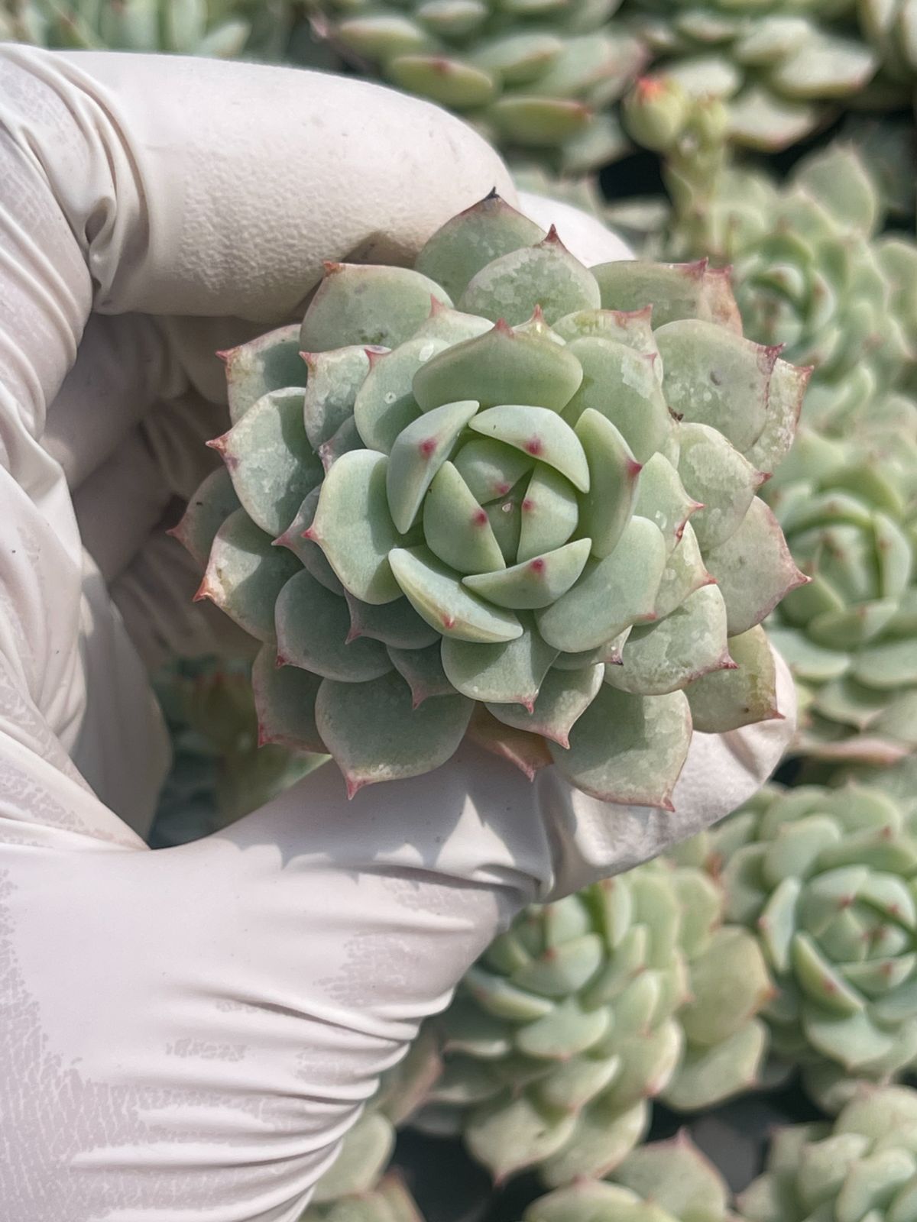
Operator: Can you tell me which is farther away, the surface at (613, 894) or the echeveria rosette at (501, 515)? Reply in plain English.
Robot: The surface at (613, 894), it's more distant.
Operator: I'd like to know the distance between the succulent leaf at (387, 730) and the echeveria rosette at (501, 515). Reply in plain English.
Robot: Approximately 1.0 inches.
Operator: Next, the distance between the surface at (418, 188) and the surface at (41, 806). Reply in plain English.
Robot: ~3.2 inches
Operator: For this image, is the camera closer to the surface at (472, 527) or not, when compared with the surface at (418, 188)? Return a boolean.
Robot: true
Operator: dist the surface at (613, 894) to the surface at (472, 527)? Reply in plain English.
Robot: Best guess: 3.9 inches.
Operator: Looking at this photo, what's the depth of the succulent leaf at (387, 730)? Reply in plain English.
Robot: Estimated at 7.0 inches.
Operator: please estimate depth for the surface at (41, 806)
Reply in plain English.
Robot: That's 7.3 inches.
